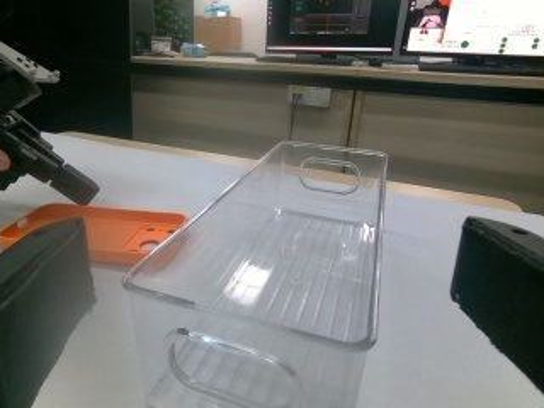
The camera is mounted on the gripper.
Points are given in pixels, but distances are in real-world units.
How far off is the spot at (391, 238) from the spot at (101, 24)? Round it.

Best guess: 55 in.

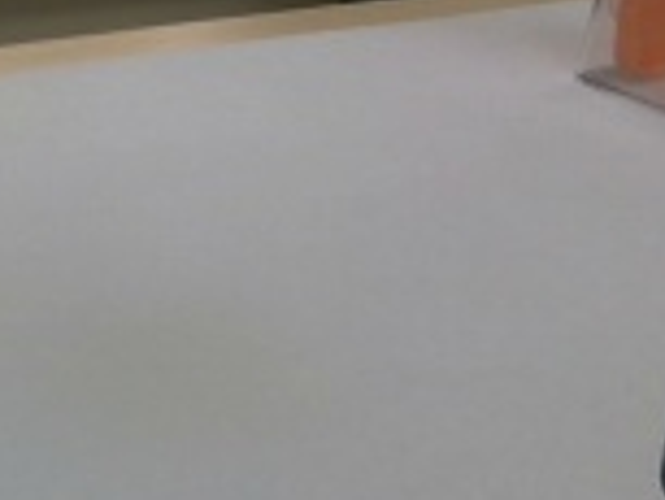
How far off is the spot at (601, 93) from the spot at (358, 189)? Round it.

Best guess: 7 in.

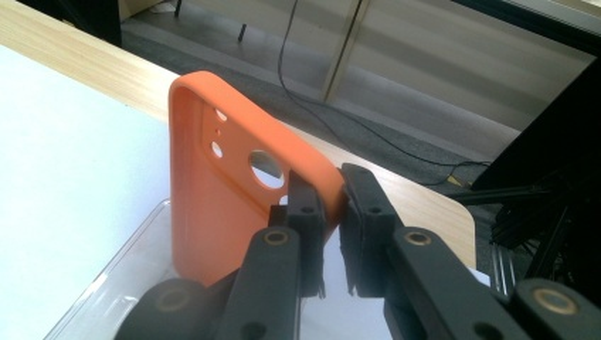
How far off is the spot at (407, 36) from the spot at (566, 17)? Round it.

Best guess: 22 in.

